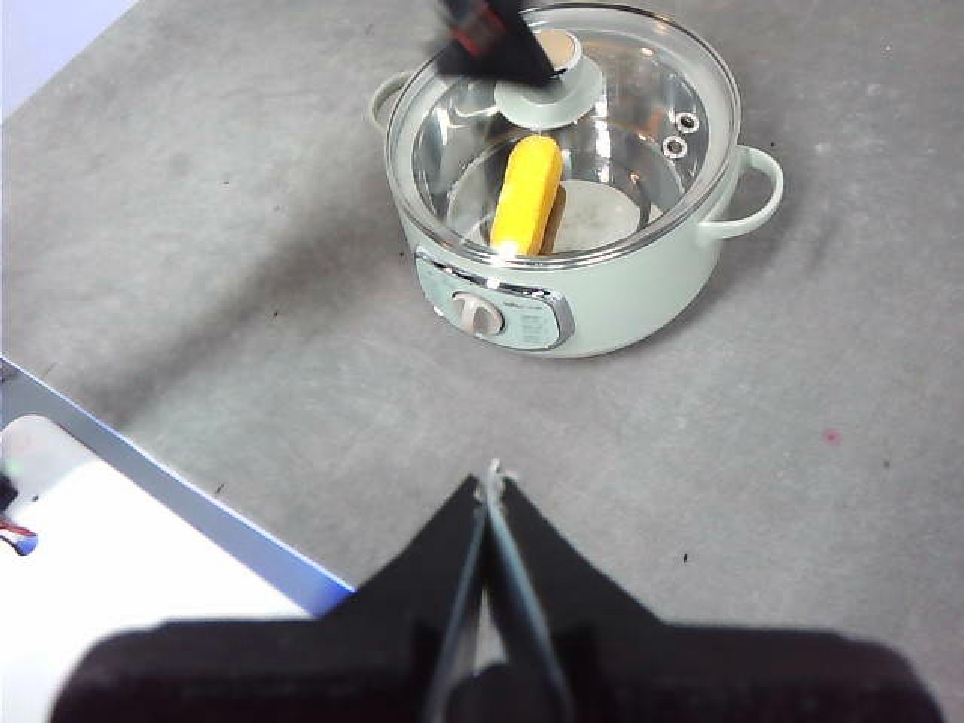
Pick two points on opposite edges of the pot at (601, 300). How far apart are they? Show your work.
Actual size ≈ 23.1 cm
Opposite edges: (400, 217), (740, 111)
Size in pixels = √((740 − 400)² + (217 − 111)²) = 356 px
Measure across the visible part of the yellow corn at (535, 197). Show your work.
Actual size ≈ 4.3 cm
Opposite edges: (501, 189), (555, 203)
Size in pixels = √((555 − 501)² + (203 − 189)²) = 56 px
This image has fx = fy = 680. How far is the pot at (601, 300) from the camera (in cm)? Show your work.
Distance from the camera = focal length × actual size / size in pixels = 680 × 23.1 / 356 = 44.1 cm
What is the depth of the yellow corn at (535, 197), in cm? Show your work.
Distance from the camera = focal length × actual size / size in pixels = 680 × 4.3 / 56 = 52.2 cm
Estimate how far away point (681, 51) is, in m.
0.473
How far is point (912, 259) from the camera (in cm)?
52.1
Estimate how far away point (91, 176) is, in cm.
71.5
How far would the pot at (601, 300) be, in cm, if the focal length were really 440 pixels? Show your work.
Distance from the camera = focal length × actual size / size in pixels = 440 × 23.1 / 356 = 28.6 cm
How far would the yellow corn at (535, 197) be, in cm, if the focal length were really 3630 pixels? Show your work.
Distance from the camera = focal length × actual size / size in pixels = 3630 × 4.3 / 56 = 278.7 cm
